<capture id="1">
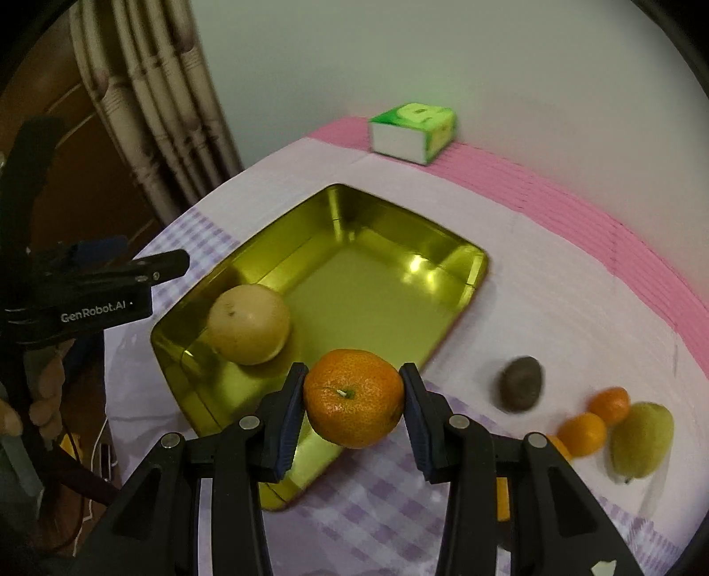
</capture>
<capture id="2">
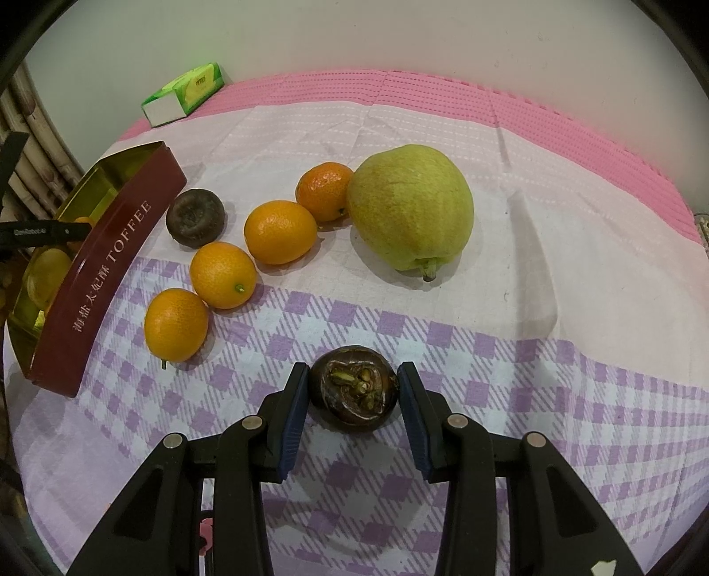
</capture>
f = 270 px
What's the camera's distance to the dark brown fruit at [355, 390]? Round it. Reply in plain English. I'd say 4 inches.
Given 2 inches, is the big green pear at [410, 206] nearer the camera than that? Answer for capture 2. no
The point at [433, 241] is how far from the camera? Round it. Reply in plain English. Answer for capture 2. I'd estimate 5 inches.
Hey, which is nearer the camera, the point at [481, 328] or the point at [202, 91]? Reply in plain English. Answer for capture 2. The point at [481, 328], by the look of it.
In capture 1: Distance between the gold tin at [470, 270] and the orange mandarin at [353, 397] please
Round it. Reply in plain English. Around 7 inches, point to point.
